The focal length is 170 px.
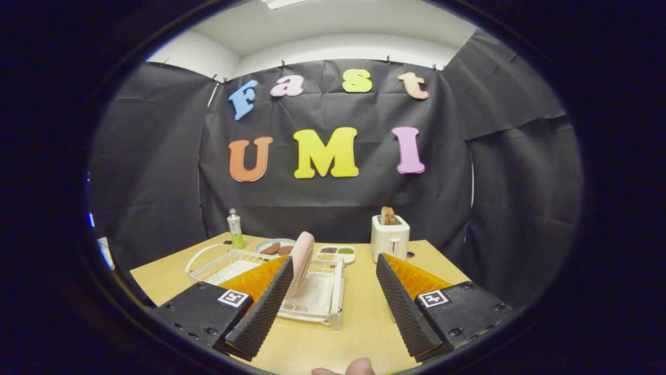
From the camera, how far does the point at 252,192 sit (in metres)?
0.829

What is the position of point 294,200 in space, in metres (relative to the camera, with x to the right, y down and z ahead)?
(-0.217, 0.048, 0.826)

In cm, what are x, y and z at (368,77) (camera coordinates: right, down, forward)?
(17.4, -74.9, 73.1)

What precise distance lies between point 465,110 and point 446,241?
922 millimetres

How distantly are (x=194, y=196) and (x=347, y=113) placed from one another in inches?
41.02

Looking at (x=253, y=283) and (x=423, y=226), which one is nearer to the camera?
(x=253, y=283)

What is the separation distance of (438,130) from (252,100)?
1.092 metres

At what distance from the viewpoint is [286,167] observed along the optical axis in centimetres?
81.1

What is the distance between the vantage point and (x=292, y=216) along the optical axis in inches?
32.96

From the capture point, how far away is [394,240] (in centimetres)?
50.3

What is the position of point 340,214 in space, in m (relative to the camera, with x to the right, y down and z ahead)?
(0.013, 0.130, 0.822)

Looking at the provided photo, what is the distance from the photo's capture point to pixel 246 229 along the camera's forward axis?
850 mm

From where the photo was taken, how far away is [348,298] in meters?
0.327

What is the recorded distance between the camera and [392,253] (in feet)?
1.679

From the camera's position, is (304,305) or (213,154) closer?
(304,305)

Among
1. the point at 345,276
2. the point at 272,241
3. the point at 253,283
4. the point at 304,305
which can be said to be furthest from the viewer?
the point at 272,241

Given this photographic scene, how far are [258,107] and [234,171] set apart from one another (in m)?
0.443

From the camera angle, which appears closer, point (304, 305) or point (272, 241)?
point (304, 305)

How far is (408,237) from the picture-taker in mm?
507

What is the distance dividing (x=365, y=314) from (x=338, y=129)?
841 millimetres

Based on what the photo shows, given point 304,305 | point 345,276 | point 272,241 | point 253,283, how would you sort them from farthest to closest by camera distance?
point 272,241, point 345,276, point 304,305, point 253,283

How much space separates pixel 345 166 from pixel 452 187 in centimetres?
61.3

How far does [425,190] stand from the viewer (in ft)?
2.607
